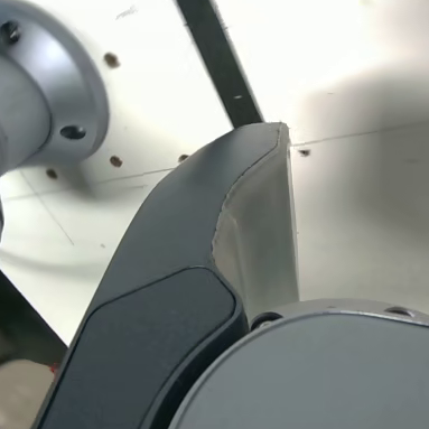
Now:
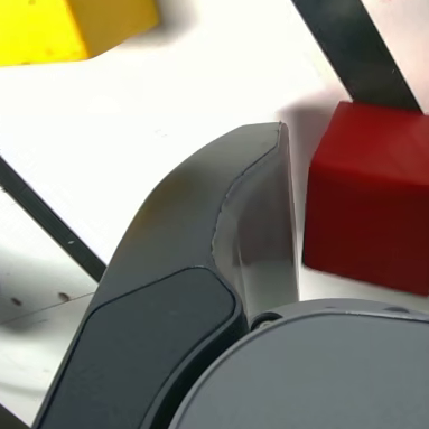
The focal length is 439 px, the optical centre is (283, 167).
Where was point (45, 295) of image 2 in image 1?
[158, 157]
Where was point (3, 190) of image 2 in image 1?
[185, 26]
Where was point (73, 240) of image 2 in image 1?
[241, 94]
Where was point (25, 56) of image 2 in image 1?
out of view
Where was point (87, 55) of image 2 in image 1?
out of view
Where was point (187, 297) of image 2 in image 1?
on the gripper
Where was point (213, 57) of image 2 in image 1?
out of view
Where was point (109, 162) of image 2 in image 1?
[343, 12]
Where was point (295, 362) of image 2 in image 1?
on the gripper
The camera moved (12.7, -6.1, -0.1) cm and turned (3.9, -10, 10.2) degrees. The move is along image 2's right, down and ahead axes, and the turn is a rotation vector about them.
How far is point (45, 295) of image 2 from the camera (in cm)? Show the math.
In image 1: (158, 157)
Lens distortion: small
Corrected for the turn = (158, 157) rotated by (-3.9, 10, -10.2) degrees = (240, 202)
Disparity in x = 240 - 45 = 195 px
Pixels from centre = 240 - 283 = -43 px
Depth = (focal length · move right - pixels from centre · move ahead) / disparity = (439 · 12.7 - (-43) · (-0.1)) / 195 = (5575.3 - 4.3) / 195 = 5571 / 195 = 28.6 cm
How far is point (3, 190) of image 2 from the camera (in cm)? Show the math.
In image 1: (185, 26)
Lens distortion: small
Corrected for the turn = (185, 26) rotated by (-3.9, 10, -10.2) degrees = (244, 73)
Disparity in x = 244 - 3 = 241 px
Pixels from centre = 244 - 283 = -39 px
Depth = (focal length · move right - pixels from centre · move ahead) / disparity = (439 · 12.7 - (-39) · (-0.1)) / 241 = (5575.3 - 3.9) / 241 = 5571.4 / 241 = 23.1 cm
